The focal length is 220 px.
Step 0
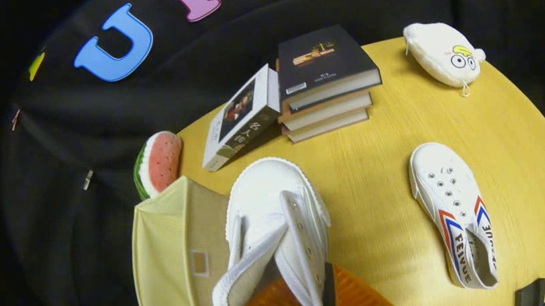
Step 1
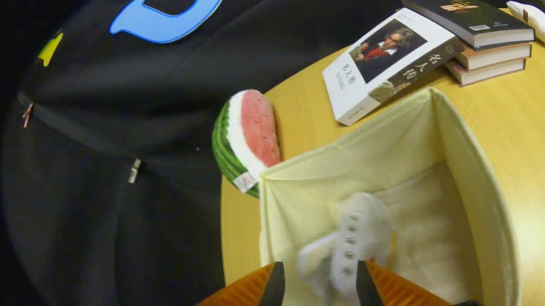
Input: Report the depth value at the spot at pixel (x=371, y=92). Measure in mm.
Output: Its depth is about 314 millimetres.
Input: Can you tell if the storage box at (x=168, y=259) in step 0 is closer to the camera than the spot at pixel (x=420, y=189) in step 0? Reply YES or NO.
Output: NO
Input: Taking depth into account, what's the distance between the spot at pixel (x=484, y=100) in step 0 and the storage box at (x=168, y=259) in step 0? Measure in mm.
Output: The distance is about 745 millimetres.
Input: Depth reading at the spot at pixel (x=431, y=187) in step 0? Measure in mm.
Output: About 228 millimetres.
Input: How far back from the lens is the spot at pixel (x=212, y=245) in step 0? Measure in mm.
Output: 268 millimetres, roughly.
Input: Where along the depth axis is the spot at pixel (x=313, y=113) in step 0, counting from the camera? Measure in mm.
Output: Roughly 381 millimetres from the viewpoint.
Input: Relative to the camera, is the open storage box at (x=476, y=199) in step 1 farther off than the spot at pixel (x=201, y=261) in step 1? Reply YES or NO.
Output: NO
